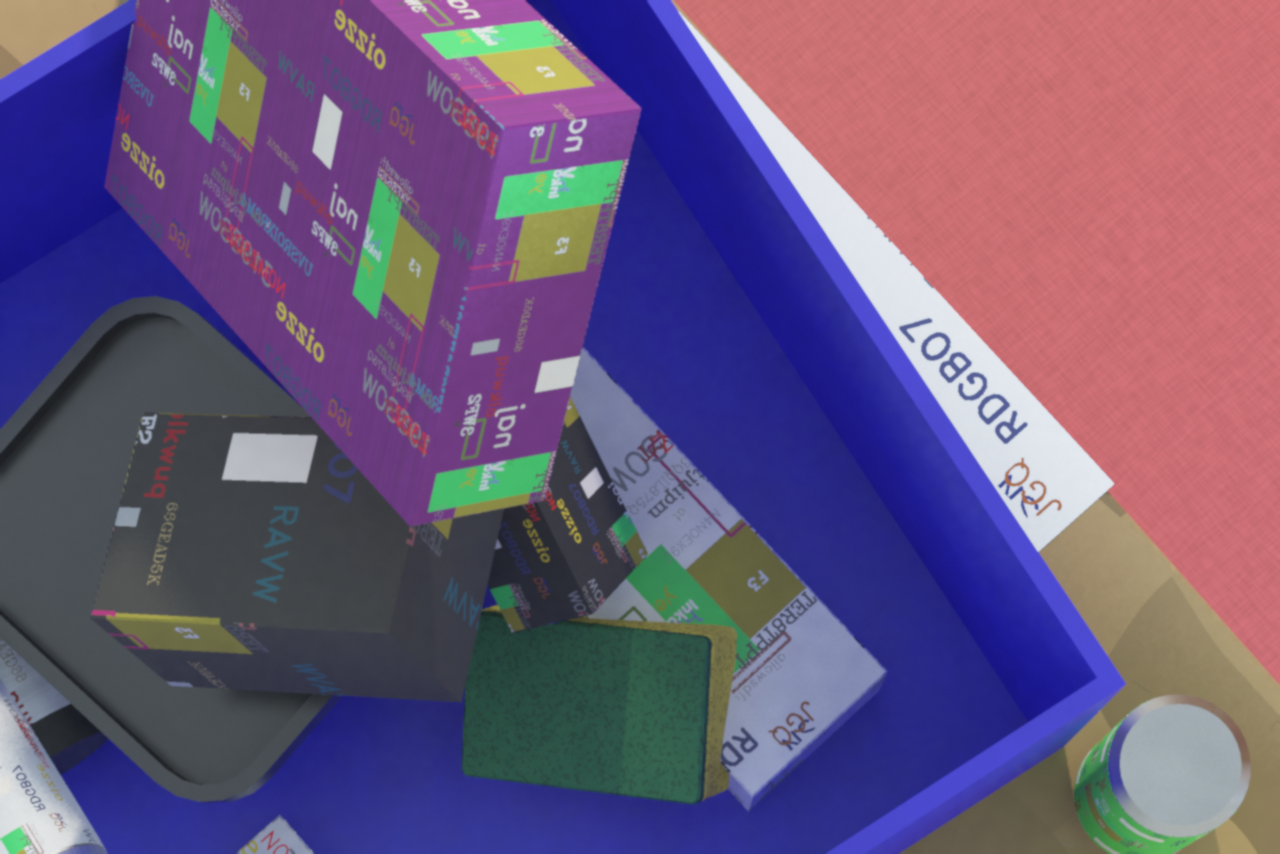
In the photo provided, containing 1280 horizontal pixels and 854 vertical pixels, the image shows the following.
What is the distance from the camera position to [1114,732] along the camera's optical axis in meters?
1.572

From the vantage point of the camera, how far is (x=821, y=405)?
1711 mm

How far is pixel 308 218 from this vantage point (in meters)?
1.444

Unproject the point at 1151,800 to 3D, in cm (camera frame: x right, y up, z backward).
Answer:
(18.9, -13.8, -155.9)

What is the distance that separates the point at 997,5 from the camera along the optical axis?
2573 millimetres

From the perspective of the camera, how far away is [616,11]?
160.4 centimetres

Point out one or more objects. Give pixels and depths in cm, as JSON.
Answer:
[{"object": "box", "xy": [285, 567], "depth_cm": 151.3}]

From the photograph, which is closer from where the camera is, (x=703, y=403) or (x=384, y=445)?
(x=384, y=445)

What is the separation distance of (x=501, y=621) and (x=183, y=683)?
0.129m

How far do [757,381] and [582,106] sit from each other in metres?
0.374

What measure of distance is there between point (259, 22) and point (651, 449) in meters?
0.281

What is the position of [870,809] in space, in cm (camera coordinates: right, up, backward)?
(9.2, -15.3, -168.9)

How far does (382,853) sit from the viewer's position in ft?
5.532

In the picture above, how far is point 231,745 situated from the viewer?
1.621 meters

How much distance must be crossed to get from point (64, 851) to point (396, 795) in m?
0.175

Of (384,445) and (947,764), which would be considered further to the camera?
(947,764)

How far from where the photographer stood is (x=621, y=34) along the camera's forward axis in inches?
64.00

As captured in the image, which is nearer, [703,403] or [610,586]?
[610,586]
